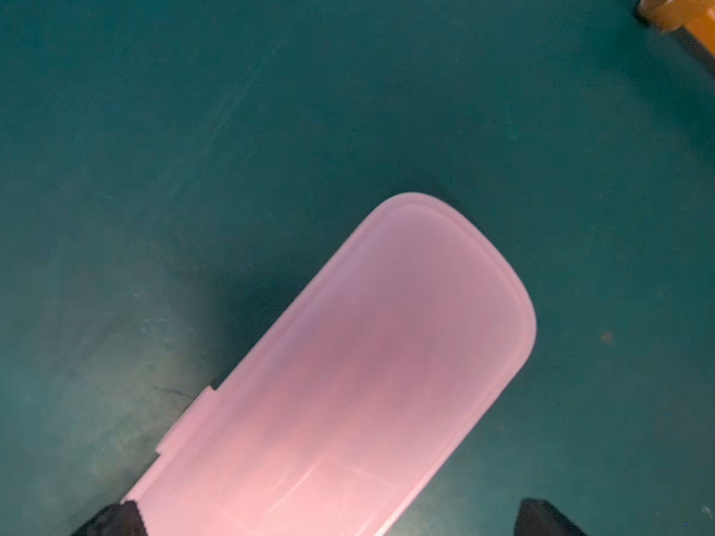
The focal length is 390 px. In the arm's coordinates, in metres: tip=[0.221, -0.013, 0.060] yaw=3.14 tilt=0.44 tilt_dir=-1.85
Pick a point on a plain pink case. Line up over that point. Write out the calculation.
Plain pink case: at (353, 392)
Where the gripper would land: (314, 432)
Offset right in the image ≈ 0.014 m
Offset up in the image ≈ 0.013 m
Image right, in the arm's axes = (cos(yaw), sin(yaw)) = (cos(3.14), sin(3.14)) = (-1.000, 0.002)
Image up, in the arm's axes = (-sin(yaw), cos(yaw)) = (-0.002, -1.000)
Move = offset right * image right + offset up * image up = 0.014 * (-1.000, 0.002) + 0.013 * (-0.002, -1.000) = (-0.014, -0.013) m
New position = tip + move = (0.221, -0.013) + (-0.014, -0.013) = (0.207, -0.026) m
Length of the move = sqrt((-0.014)^2 + (-0.013)^2) = 0.019 m
Lined up before the move (within 0.02 m)? 0.019 < 0.02, so yes
